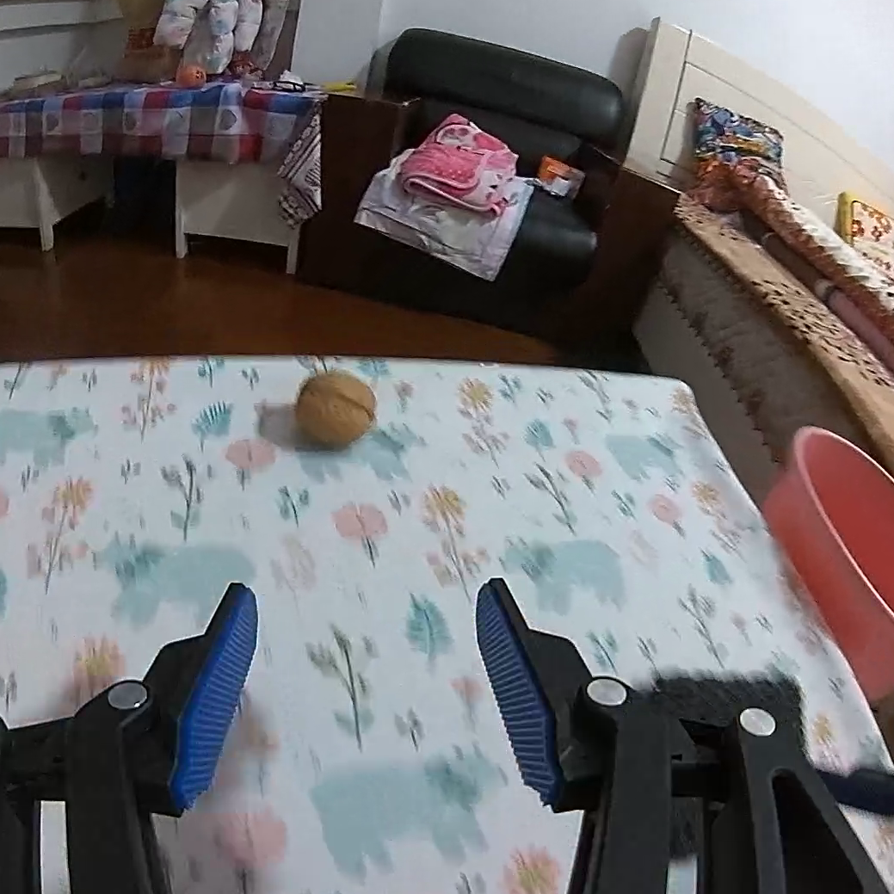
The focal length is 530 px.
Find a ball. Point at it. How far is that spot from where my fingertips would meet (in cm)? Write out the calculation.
Where the fingertips would meet: pixel (369, 599), depth ~ 13.1 cm
Ball: pixel (334, 410), depth ~ 24.4 cm
Forward = object depth - fingertip depth = 24.4 - 13.1 = 11.3 cm
Right of the fingertips ~ -1.7 cm
Down from the fingertips ~ -5.8 cm
Distance = sqrt(forward**2 + right**2 + down**2) = sqrt(11.3**2 + (-1.7)**2 + (-5.8)**2) = 12.8 cm
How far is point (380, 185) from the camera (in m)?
1.148
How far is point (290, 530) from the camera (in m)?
0.222
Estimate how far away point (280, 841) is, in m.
0.133
